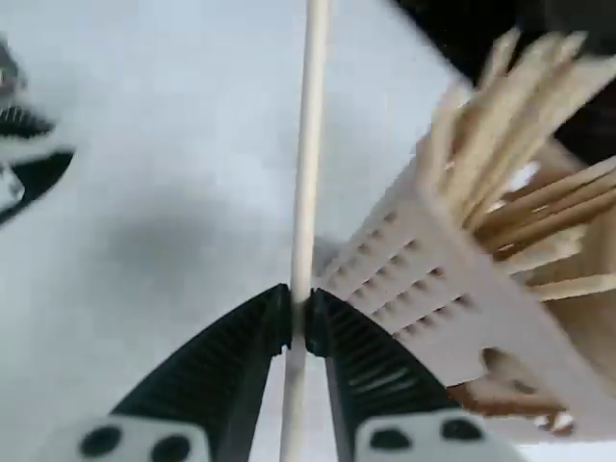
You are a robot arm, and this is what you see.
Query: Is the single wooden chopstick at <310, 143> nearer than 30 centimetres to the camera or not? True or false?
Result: true
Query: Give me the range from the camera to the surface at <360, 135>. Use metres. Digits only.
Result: 0.398
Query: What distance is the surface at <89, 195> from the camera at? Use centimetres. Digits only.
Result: 29.4
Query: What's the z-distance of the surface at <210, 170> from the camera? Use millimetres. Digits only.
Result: 333
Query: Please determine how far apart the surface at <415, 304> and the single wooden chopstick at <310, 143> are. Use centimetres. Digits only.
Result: 10.6
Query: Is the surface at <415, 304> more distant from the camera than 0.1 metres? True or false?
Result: true
